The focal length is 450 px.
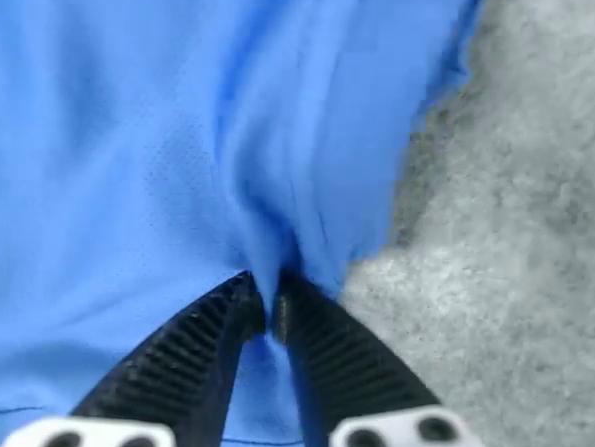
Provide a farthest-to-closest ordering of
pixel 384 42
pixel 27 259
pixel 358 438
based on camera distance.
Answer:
pixel 27 259 > pixel 384 42 > pixel 358 438

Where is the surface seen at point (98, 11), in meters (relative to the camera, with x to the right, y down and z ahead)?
(-0.049, -0.052, 0.111)

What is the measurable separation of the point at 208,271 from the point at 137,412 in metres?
0.056

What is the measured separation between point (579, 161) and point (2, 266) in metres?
0.161

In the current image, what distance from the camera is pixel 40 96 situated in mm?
119

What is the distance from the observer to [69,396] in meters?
0.145

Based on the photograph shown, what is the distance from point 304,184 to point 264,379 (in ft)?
0.210

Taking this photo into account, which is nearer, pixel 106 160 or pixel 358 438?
pixel 358 438

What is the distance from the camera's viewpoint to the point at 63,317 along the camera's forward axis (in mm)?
140

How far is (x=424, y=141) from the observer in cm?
11.1

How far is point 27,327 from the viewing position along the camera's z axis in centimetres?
14.1

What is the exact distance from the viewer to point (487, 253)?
0.123 m

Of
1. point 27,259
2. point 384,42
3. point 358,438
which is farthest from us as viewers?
point 27,259

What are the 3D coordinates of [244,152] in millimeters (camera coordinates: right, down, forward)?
(-14, -18, 118)

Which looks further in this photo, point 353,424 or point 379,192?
point 379,192

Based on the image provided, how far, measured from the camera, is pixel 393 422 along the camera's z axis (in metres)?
0.077

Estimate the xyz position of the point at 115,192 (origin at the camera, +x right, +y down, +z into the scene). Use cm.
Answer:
(-5.1, -0.9, 12.8)

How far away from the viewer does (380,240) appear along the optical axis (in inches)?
4.77

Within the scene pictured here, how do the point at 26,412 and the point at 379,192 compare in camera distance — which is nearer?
the point at 379,192

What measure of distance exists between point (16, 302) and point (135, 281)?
1.53 inches

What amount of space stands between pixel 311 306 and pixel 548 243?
0.065 meters

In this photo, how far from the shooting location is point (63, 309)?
0.139 metres

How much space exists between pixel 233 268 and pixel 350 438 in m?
0.069
